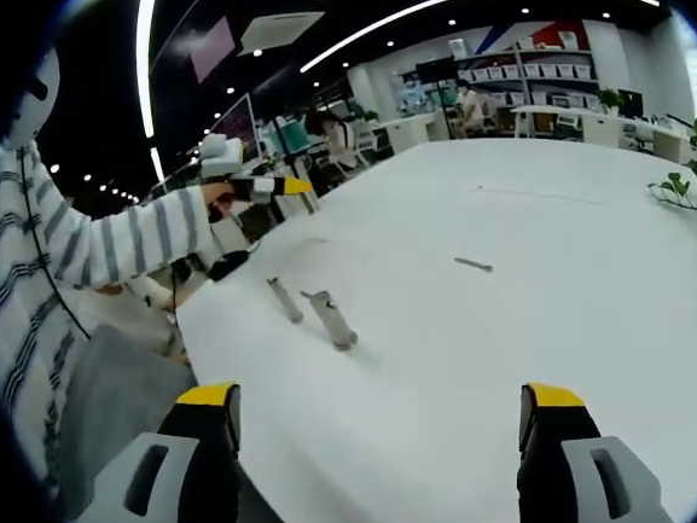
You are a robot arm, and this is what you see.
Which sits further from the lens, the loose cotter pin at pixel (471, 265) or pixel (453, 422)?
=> the loose cotter pin at pixel (471, 265)
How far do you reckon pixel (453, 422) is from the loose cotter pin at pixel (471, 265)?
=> 19.4 cm
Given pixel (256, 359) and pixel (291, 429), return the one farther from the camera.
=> pixel (256, 359)
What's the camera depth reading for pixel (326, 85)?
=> 506.5 cm
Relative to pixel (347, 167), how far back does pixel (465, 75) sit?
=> 125.6 cm
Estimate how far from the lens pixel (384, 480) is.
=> 12.9 cm
